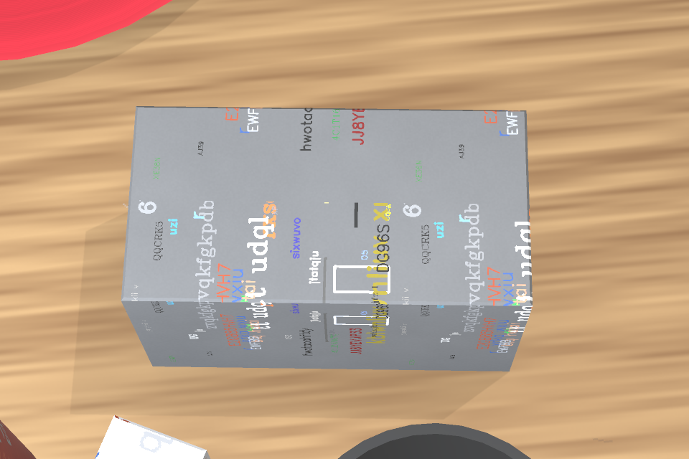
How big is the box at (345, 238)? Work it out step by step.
True span ~ 12.1 cm
Edges: (125, 236), (529, 241)
Apparent span = sqrt((529 - 125)**2 + (241 - 236)**2) = 404 px
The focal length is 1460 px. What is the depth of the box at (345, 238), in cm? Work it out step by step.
Distance = focal length * true span / apparent span = 1460 * 12.1 / 404 = 43.7 cm
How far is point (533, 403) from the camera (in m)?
0.493
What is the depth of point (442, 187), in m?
0.443
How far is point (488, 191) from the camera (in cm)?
44.2
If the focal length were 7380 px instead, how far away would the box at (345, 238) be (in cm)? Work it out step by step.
Distance = focal length * true span / apparent span = 7380 * 12.1 / 404 = 221.0 cm
